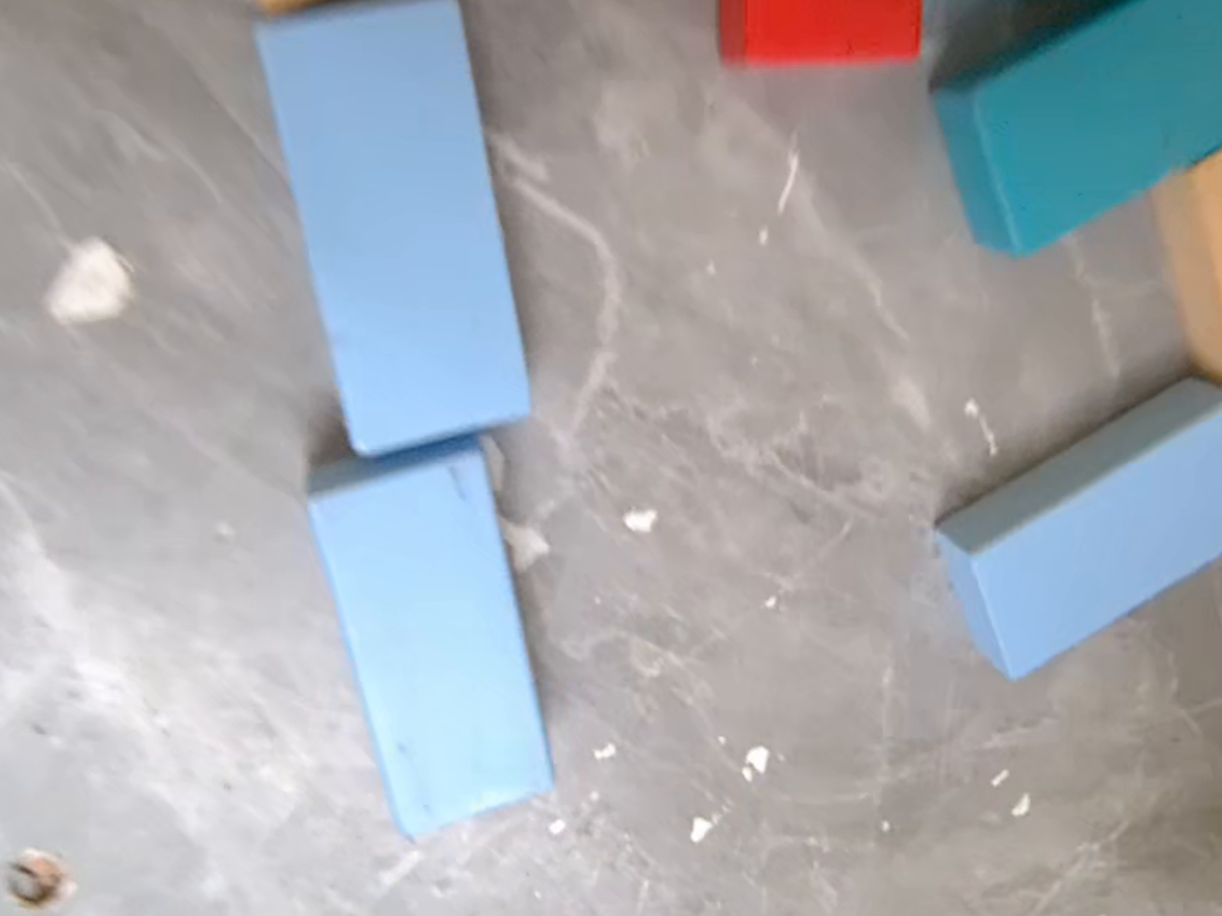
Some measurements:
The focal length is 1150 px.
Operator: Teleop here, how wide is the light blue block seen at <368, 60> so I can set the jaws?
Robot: About 28mm
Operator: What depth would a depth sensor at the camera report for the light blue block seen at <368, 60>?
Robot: About 162mm
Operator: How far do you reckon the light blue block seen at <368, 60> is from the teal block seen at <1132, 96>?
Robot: About 126mm
